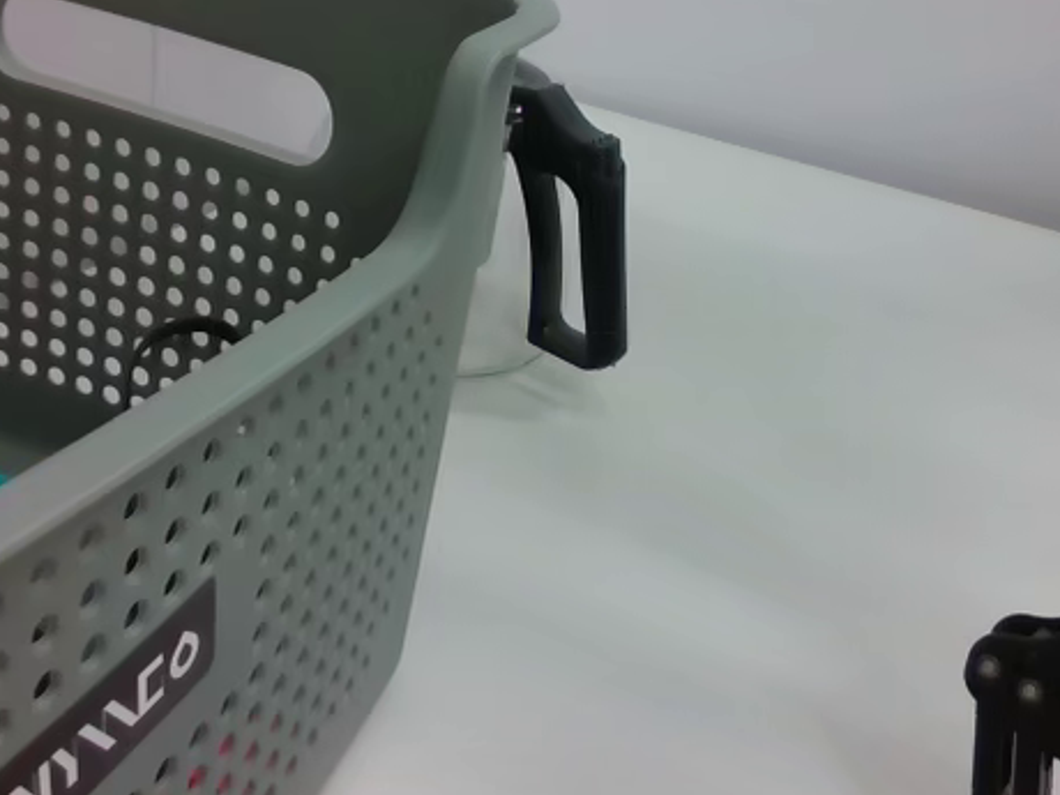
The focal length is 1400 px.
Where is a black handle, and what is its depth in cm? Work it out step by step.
Position in the image: (556, 141)
Edges: (559, 85), (587, 369)
Apparent size = √((587 - 559)² + (369 - 85)²) = 285 px
Physical size ≈ 11.2 cm
Distance = focal length × physical size / apparent size = 1400 × 11.2 / 285 = 55.0 cm
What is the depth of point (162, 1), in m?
0.387
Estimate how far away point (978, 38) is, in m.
0.871
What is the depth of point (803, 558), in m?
0.502
